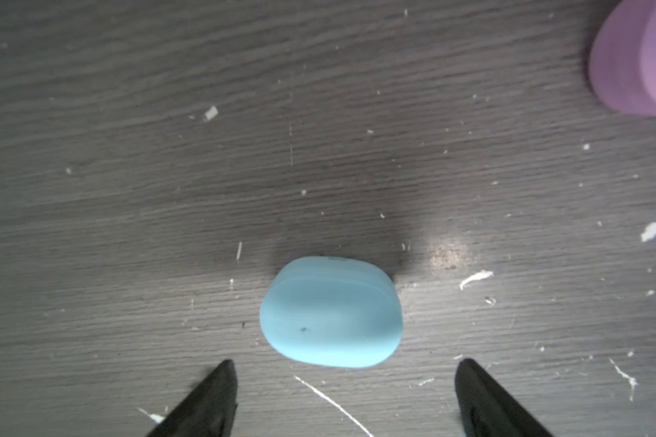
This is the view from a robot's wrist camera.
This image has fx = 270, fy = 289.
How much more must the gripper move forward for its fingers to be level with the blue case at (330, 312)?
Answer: 1.5 cm
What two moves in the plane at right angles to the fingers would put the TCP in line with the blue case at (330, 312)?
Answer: left 0.9 cm, up 1.2 cm
